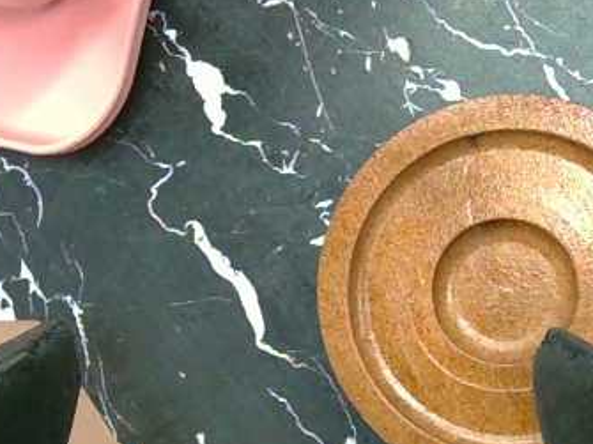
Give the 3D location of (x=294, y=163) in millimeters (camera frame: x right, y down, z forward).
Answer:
(0, -19, 251)

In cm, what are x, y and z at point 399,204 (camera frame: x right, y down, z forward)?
(3.1, -0.5, 22.7)

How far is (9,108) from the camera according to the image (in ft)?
0.987

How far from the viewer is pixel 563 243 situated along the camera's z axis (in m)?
0.206

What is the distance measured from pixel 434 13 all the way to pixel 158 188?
0.111 metres

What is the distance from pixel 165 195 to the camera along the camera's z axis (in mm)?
271

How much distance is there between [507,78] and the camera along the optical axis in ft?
0.740

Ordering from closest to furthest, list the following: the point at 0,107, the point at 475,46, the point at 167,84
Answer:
the point at 475,46 < the point at 167,84 < the point at 0,107

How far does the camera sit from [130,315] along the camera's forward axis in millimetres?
272

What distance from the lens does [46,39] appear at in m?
0.297

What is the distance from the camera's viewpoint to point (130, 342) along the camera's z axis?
0.889 ft

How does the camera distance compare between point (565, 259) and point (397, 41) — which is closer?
point (565, 259)

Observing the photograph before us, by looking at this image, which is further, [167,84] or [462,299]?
[167,84]

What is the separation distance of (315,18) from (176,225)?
0.085 metres

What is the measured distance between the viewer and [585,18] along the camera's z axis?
0.715 feet

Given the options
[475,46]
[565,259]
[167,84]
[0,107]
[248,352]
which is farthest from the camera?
[0,107]

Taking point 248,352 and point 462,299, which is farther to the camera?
point 248,352

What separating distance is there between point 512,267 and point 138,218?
13.2 centimetres

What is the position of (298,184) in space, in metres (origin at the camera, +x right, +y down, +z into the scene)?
(0.001, -0.012, 0.250)

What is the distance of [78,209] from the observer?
0.286 meters

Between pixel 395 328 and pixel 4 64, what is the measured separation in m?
0.190

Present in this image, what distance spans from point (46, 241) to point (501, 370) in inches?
6.88
